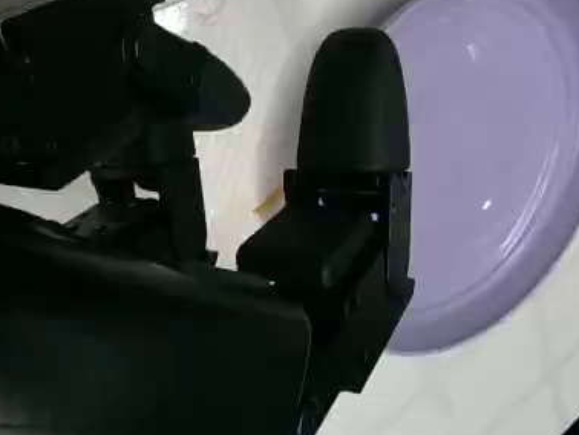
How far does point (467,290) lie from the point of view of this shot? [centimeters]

39.0 centimeters

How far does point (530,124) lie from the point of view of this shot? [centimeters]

35.7 centimeters

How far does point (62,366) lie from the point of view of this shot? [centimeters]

5.9 centimeters

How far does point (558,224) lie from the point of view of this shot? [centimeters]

38.8 centimeters

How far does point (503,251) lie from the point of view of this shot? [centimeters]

39.5 centimeters

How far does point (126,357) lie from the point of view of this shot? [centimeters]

6.3 centimeters

